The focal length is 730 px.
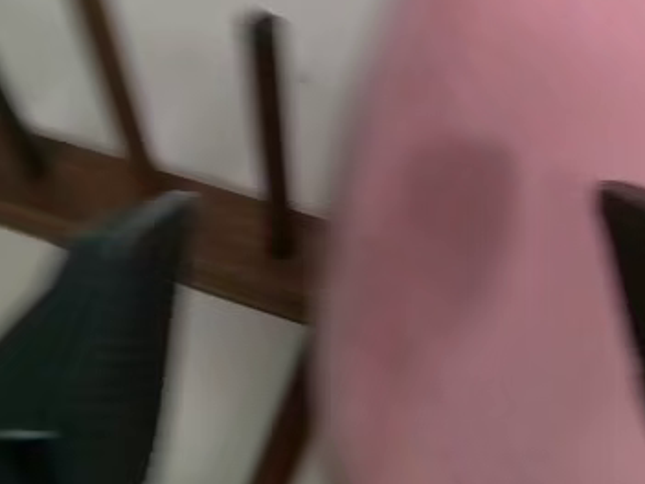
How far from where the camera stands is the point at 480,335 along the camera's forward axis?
0.114m

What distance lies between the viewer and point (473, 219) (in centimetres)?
11.3

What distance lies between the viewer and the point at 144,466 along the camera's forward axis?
0.083 metres

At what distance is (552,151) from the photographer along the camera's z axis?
0.122 metres

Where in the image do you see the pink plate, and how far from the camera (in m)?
(607, 6), 0.127 m

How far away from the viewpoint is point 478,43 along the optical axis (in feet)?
0.361

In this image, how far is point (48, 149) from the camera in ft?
0.710

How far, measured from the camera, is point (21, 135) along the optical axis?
0.625 ft

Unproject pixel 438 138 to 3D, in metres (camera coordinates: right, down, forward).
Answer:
(0.017, -0.015, 0.107)

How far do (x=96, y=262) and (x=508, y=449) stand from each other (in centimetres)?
7.3

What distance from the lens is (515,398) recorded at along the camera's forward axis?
117 millimetres

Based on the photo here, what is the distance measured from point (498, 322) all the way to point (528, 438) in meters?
0.019

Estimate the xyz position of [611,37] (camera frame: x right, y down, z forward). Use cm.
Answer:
(5.2, -3.7, 12.8)

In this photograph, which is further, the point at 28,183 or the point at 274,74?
the point at 28,183

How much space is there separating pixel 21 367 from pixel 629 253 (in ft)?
0.244
